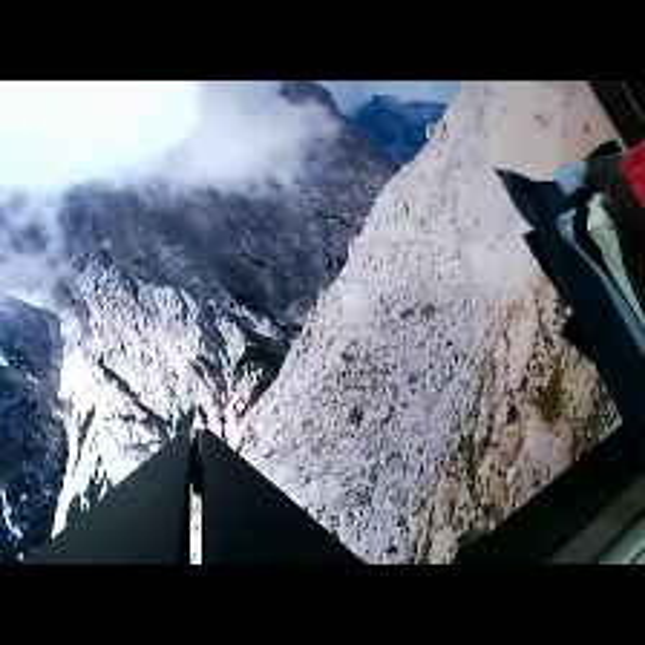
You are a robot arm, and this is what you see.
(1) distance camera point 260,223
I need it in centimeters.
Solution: 61.0 centimeters
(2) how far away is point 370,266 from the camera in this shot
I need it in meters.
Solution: 0.642 meters
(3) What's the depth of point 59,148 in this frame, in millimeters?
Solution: 551 millimeters
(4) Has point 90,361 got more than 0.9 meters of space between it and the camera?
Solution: no
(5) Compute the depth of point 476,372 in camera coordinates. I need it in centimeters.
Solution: 65.1 centimeters
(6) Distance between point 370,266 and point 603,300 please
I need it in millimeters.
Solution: 258 millimeters
